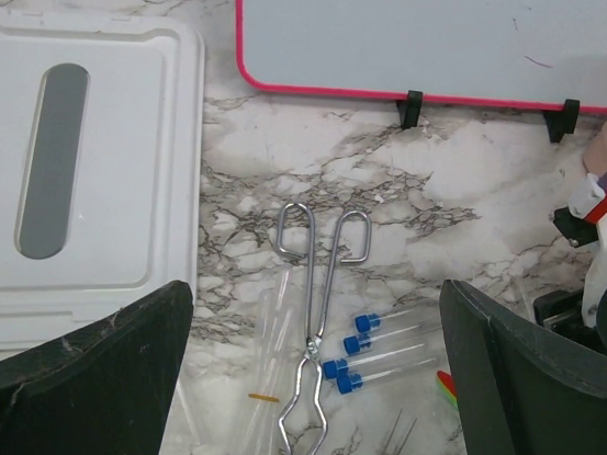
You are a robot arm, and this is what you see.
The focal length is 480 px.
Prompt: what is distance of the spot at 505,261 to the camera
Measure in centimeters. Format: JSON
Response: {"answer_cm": 39.7}

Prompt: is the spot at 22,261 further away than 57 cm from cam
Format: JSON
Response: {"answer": false}

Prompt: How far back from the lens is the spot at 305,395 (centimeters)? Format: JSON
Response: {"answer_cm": 34.8}

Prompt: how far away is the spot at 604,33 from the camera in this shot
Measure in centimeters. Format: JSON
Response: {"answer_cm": 39.5}

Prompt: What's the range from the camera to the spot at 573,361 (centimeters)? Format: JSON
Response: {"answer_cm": 8.0}

